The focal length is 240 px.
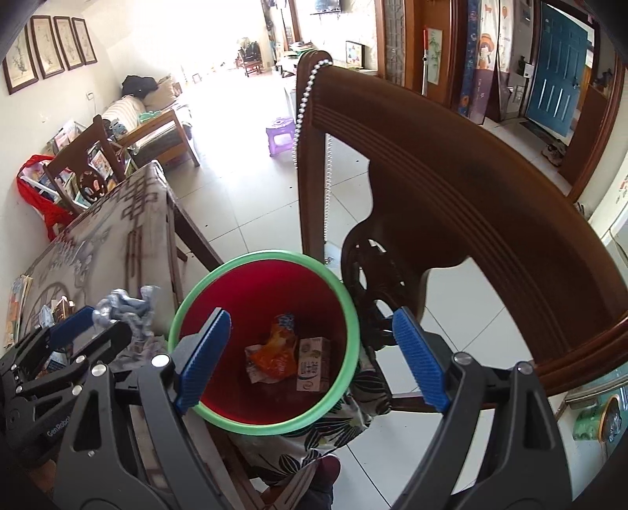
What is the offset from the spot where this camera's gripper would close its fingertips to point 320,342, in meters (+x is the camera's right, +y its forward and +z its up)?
(0.016, 0.304, -0.146)

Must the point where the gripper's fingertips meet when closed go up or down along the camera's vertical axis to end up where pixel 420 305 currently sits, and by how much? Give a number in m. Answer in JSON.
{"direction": "down", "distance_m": 0.028}

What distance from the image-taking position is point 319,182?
1.198 feet

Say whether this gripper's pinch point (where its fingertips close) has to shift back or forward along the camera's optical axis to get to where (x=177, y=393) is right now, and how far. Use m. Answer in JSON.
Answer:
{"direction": "back", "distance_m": 0.072}

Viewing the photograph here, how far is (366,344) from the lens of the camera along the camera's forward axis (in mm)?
365

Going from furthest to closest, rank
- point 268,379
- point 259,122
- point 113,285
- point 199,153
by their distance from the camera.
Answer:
point 259,122
point 199,153
point 268,379
point 113,285

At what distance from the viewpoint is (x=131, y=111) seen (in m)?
1.726

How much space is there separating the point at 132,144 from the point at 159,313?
191.7 centimetres

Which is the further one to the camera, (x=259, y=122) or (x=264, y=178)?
(x=259, y=122)

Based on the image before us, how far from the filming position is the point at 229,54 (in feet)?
11.056

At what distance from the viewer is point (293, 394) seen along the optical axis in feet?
1.290

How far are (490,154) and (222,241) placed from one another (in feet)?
4.467

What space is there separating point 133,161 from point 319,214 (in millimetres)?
1990

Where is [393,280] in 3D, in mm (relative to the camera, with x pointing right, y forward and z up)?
(95, 270, -40)

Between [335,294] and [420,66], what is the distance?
6.693 feet

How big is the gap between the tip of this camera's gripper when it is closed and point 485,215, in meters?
0.130

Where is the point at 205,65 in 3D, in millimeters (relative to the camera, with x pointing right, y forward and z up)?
(-2057, 3369, 3487)

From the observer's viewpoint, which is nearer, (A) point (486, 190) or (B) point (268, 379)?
(A) point (486, 190)

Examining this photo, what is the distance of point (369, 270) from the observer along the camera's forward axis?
310 mm

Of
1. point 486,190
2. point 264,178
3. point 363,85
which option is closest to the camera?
point 486,190

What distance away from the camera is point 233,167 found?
1.756 meters

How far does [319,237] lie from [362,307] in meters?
0.162

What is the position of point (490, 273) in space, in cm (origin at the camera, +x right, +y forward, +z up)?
(12.7, 13.7, -2.0)

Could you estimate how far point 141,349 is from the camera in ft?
0.806

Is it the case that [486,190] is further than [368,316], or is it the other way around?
[368,316]

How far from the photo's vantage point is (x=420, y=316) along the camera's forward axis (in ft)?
0.806

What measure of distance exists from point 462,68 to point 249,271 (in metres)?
2.038
